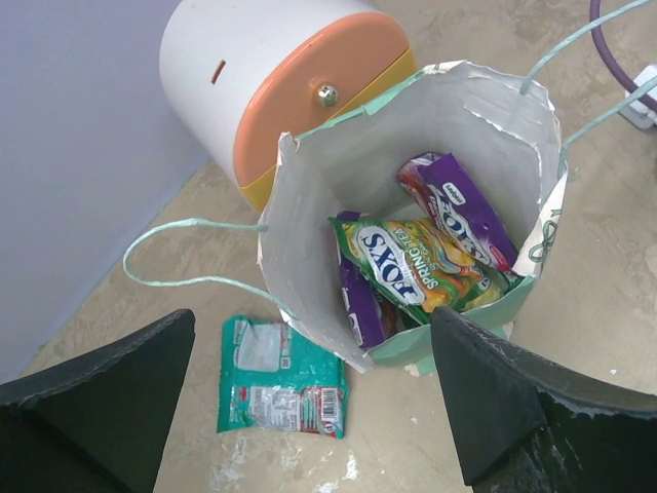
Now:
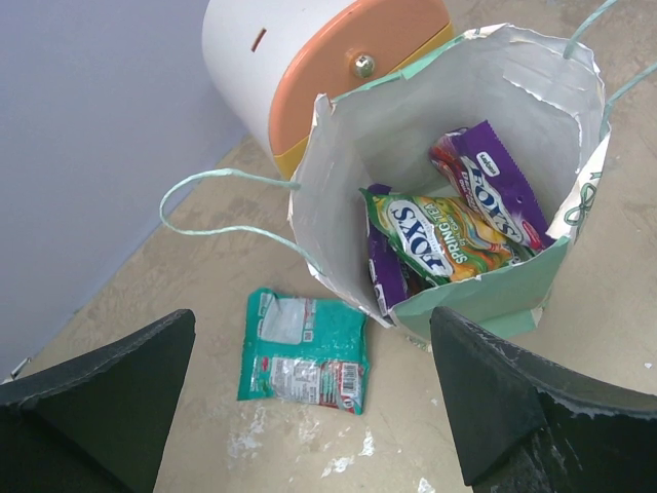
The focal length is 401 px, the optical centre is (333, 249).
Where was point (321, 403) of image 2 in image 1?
[302, 429]
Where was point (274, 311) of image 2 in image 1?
[250, 338]
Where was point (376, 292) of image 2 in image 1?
[350, 321]
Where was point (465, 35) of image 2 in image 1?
[425, 70]
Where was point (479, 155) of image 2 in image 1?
[445, 185]
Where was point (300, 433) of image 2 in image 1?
[283, 461]
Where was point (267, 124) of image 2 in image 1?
[232, 157]
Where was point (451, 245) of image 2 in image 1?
[421, 271]
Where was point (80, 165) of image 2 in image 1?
[36, 199]
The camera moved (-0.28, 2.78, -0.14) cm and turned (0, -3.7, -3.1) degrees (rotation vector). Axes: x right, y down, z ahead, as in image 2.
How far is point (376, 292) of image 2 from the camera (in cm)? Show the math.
In image 1: (350, 321)
Lens distortion: small
Corrected for the turn = (350, 321) rotated by (0, 3.7, 3.1) degrees = (372, 323)
Shift in y = 323 − 292 = 31 px
Pixels from centre = 323 − 249 = 74 px
Depth = (focal length × move down − pixels from centre × move ahead) / shift = (401 × 2.78 − 74 × (-0.14)) / 31 = (1114.78 − (-10.36)) / 31 = 1125.14 / 31 = 36.3 cm
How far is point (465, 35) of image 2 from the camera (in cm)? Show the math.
In image 1: (425, 70)
Lens distortion: small
Corrected for the turn = (425, 70) rotated by (0, 3.7, 3.1) degrees = (462, 73)
Shift in y = 73 − 35 = 38 px
Pixels from centre = 73 − 249 = -176 px
Depth = (focal length × move down − pixels from centre × move ahead) / shift = (401 × 2.78 − (-176) × (-0.14)) / 38 = (1114.78 − 24.64) / 38 = 1090.14 / 38 = 28.7 cm
